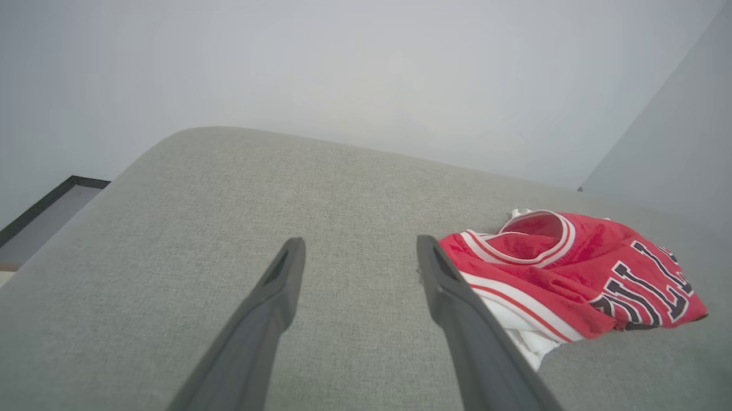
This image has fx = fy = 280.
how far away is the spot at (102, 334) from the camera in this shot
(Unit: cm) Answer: 18.9 cm
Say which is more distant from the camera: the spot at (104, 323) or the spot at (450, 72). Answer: the spot at (450, 72)
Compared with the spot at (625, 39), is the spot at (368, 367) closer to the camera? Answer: yes
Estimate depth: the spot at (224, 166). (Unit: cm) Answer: 35.8 cm
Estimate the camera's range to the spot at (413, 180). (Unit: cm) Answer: 38.9 cm
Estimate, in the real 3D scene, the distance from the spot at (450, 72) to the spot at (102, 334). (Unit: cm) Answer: 62.4 cm
